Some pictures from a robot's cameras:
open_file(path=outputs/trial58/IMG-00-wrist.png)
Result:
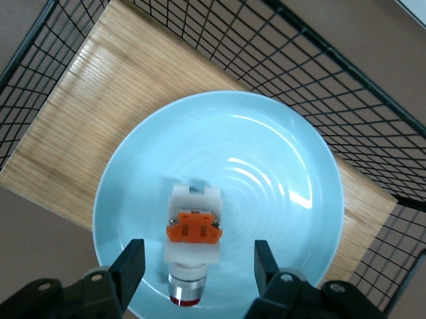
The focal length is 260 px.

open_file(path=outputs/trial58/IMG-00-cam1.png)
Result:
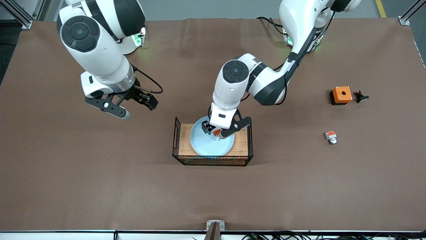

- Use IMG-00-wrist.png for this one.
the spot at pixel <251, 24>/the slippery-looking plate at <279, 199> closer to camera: the slippery-looking plate at <279, 199>
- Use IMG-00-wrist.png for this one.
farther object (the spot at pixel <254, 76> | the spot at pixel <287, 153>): the spot at pixel <254, 76>
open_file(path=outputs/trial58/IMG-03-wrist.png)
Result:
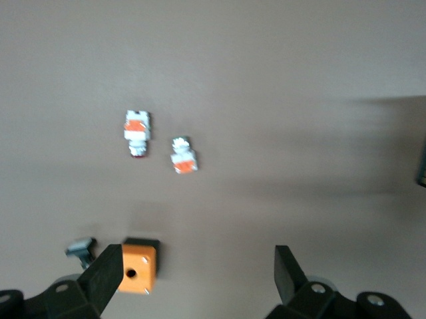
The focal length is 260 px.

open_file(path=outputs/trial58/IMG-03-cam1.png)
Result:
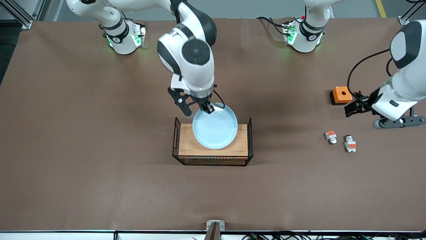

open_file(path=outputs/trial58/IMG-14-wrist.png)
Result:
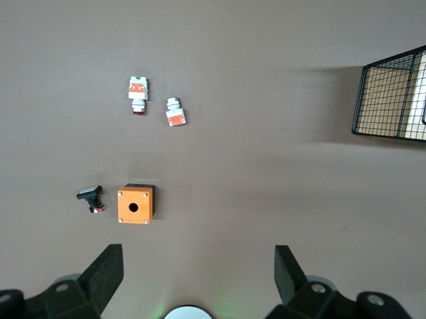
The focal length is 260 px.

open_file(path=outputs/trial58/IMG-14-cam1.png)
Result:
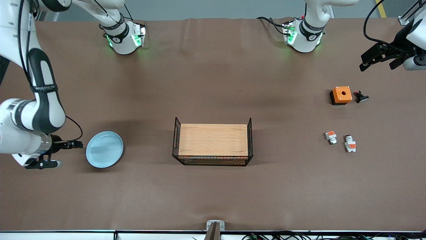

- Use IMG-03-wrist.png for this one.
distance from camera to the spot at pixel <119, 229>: 522 mm
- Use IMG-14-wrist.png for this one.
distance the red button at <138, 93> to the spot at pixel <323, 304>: 565 mm
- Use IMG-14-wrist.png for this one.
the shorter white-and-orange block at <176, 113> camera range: 584 mm
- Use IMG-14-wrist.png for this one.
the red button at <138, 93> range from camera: 576 mm
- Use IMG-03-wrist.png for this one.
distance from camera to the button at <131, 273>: 479 mm
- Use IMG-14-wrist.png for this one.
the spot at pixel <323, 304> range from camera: 95 mm
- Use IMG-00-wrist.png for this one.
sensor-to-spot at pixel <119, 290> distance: 116 mm
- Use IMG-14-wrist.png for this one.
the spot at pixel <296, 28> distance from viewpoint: 579 mm
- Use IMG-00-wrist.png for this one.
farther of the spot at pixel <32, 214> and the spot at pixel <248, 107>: the spot at pixel <32, 214>
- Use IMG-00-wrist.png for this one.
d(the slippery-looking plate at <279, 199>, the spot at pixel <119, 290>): 122 mm
